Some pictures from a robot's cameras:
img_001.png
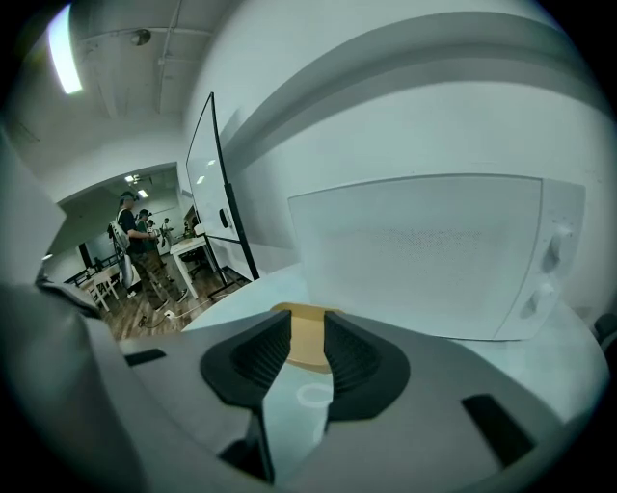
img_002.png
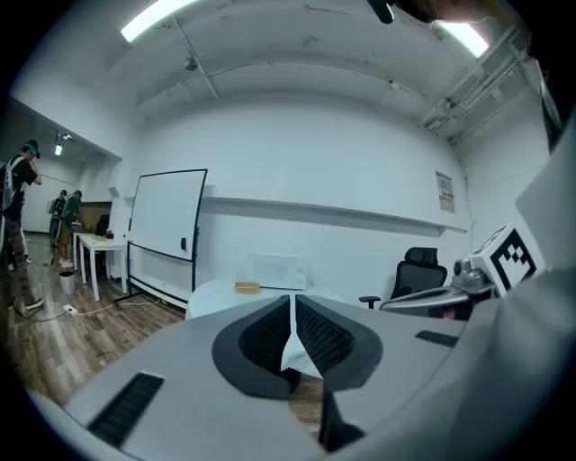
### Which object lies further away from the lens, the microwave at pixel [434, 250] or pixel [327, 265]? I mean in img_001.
Pixel [327, 265]

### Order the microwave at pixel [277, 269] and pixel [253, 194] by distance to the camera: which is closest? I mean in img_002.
The microwave at pixel [277, 269]

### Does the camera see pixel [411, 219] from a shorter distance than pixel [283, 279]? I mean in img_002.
Nope

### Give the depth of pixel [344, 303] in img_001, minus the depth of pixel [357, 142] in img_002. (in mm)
-1023 mm

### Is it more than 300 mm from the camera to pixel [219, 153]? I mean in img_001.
Yep

